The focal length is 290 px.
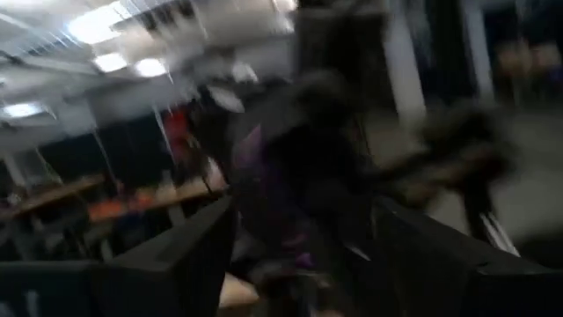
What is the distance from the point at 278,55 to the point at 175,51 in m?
1.570

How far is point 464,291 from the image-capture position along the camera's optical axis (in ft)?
0.198

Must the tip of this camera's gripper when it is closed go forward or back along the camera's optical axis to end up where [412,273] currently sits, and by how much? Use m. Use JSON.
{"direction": "back", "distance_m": 0.029}

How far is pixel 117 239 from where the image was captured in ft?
8.681

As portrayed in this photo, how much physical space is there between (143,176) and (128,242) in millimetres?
1914

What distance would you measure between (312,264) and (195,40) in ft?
15.440

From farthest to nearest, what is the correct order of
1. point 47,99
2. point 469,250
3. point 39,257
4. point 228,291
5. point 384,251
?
point 47,99
point 39,257
point 228,291
point 384,251
point 469,250

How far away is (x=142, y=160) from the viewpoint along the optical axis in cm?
433.0

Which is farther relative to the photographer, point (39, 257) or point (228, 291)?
point (39, 257)

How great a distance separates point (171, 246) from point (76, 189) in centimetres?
410.6

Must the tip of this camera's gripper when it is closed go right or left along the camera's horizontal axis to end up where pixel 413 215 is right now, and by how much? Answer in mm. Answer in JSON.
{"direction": "right", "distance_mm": 29}

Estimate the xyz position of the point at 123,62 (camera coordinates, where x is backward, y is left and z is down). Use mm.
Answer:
(-4244, 2402, -1472)

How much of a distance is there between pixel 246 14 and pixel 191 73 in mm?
1233

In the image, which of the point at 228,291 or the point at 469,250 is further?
the point at 228,291

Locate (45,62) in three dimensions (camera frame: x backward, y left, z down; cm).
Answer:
(-394.9, 333.9, -138.5)

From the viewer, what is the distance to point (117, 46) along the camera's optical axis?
13.620 feet

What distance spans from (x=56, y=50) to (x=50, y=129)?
1222 millimetres

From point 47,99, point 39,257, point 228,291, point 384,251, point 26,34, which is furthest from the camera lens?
point 47,99

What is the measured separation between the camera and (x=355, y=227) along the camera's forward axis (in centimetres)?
15.3

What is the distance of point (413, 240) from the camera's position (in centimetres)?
7.8

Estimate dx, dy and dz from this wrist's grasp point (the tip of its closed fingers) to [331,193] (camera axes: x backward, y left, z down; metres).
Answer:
(-0.052, -0.017, -0.001)

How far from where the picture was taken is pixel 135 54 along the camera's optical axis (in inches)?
166.42

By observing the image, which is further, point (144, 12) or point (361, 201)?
point (144, 12)

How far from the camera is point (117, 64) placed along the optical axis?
4.240 meters

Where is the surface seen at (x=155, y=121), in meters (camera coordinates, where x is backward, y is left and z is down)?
(-4.399, 1.987, -0.618)

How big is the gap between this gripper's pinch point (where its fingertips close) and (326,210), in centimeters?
5.3

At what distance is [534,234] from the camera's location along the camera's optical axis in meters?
0.527
